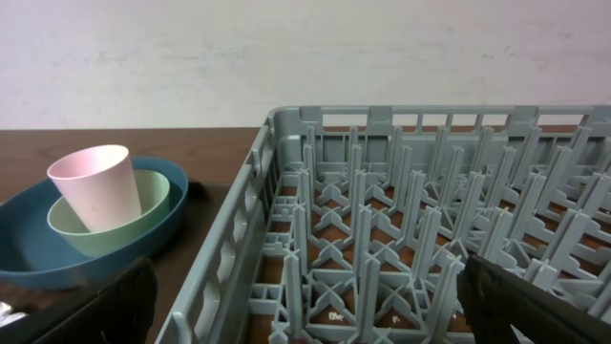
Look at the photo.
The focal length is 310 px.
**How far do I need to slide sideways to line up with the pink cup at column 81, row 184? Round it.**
About 21 centimetres to the left.

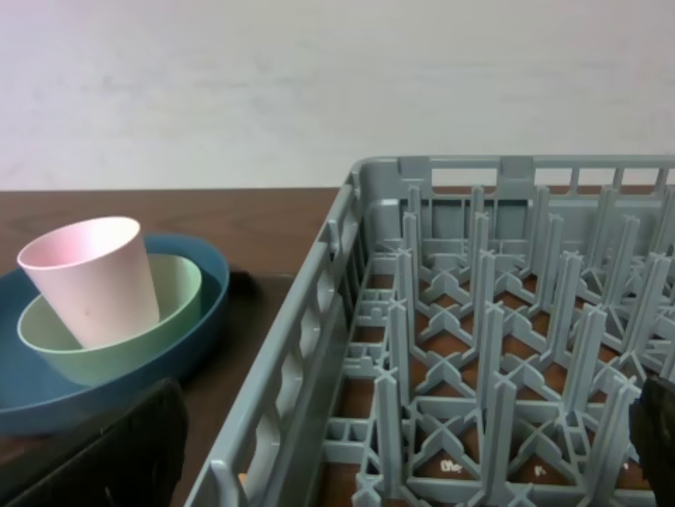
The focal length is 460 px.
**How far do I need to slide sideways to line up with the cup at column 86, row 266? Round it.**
About 21 centimetres to the left.

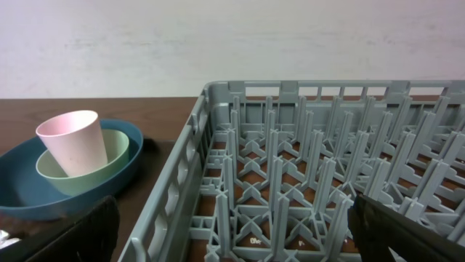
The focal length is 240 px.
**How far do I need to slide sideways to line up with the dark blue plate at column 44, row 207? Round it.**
About 20 centimetres to the left.

